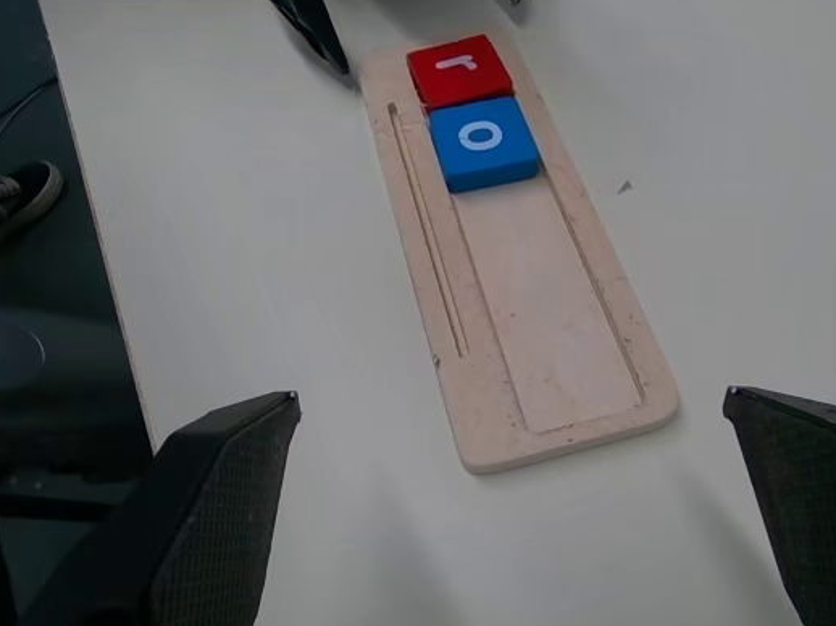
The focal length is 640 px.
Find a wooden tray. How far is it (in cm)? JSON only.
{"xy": [552, 368], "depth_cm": 17.5}
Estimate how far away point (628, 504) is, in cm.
16.0
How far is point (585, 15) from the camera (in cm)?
24.1
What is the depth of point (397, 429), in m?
0.17
